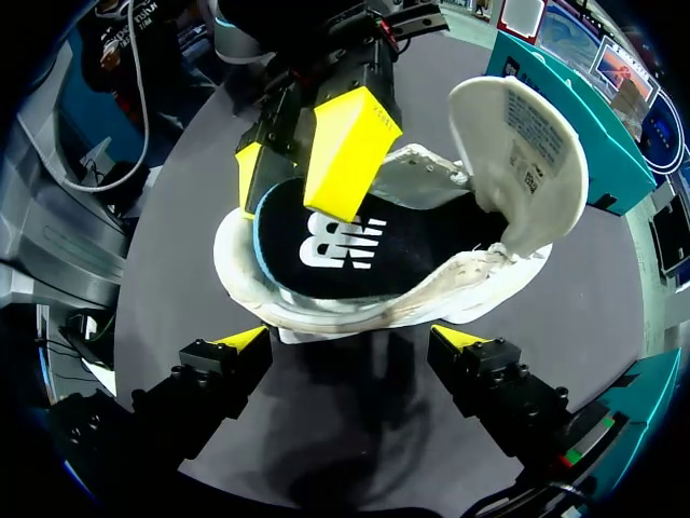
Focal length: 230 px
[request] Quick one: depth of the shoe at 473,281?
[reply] Its depth is about 10.4cm.
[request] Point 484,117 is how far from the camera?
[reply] 7.5cm, roughly.
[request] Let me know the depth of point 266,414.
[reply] Roughly 15.7cm from the viewpoint.
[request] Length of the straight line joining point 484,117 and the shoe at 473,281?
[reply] Just about 8.0cm.
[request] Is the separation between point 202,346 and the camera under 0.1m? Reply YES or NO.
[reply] YES.
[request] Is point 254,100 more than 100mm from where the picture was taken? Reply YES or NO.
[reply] YES.
